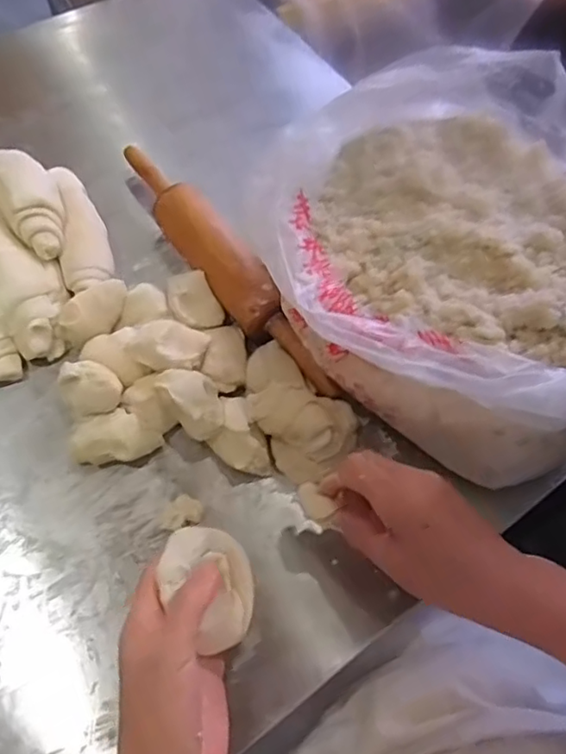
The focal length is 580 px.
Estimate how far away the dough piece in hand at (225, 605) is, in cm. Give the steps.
Edge pixels: (205, 527), (205, 656)
Real size: about 8.4 cm
Apparent size = 656 - 527 = 129 px
Distance = focal length * real size / apparent size = 580 * 8.4 / 129 = 37.8 cm
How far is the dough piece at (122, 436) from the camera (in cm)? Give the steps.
Edge pixels: (74, 458), (157, 431)
Real size: about 7.1 cm
Apparent size = sqrt((157 - 74)^2 + (458 - 431)^2) = 87 px
Distance = focal length * real size / apparent size = 580 * 7.1 / 87 = 47.3 cm
